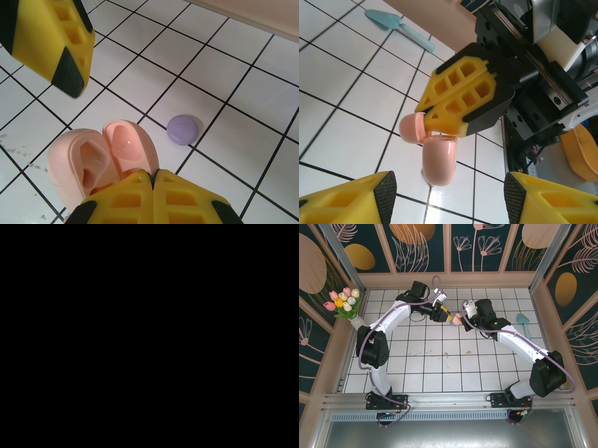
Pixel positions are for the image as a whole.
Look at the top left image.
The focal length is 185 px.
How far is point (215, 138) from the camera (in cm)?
29.3
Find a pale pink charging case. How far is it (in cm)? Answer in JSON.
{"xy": [103, 158], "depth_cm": 8.7}
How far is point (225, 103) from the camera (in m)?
0.318
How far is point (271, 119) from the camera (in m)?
0.298
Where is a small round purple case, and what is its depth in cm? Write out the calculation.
Location: (182, 129)
Edge pixels: (184, 114), (184, 145)
Size in pixels = 145 − 114 = 31 px
True size ≈ 4.9 cm
Depth = focal length × true size / size in pixels = 185 × 4.9 / 31 = 29.2 cm
